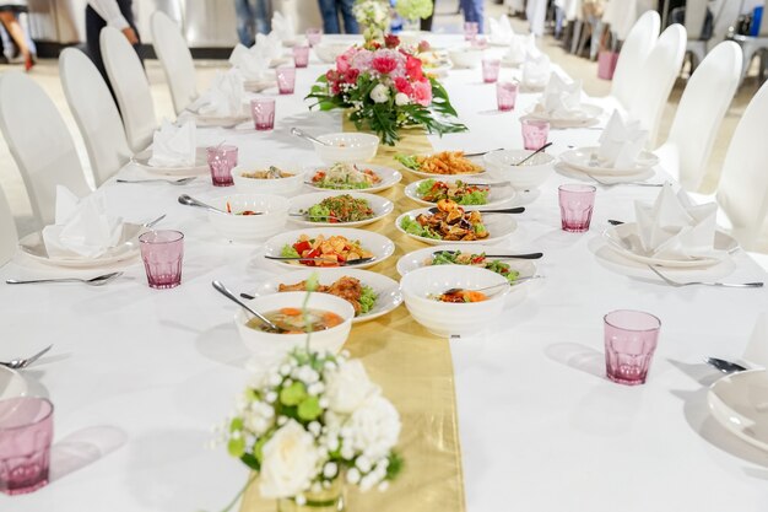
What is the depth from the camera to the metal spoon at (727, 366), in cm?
125.2
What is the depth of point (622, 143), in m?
2.24
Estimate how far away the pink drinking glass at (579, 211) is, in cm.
180.2
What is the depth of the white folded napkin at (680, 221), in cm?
166.1
